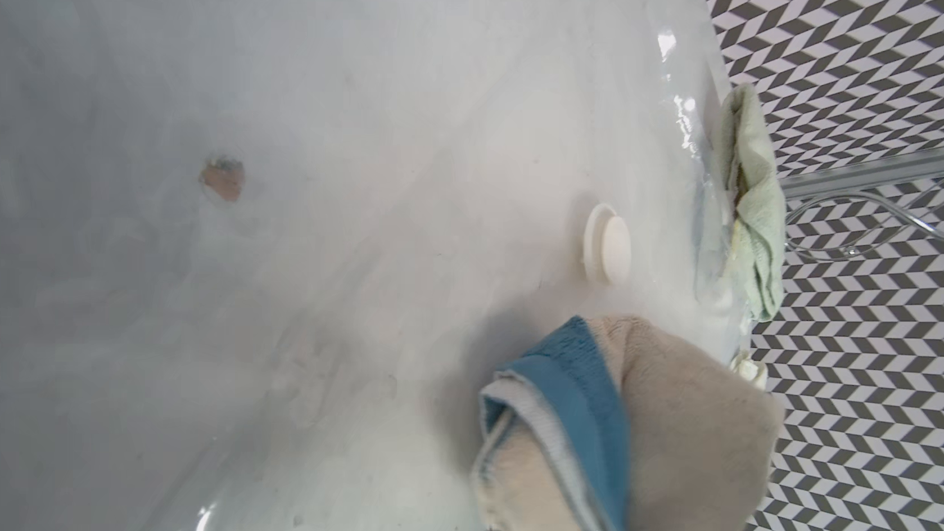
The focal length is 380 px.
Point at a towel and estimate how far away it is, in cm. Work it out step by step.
Location: (622, 468)
Opposite edges: (485, 434), (741, 527)
Span in the image = √((741 - 485)² + (527 - 434)²) = 272 px
Real span ≈ 11.1 cm
Depth = focal length × real span / span in the image = 380 × 11.1 / 272 = 15.5 cm
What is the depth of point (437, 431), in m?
0.169
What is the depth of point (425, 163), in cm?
16.1
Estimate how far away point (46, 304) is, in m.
0.084
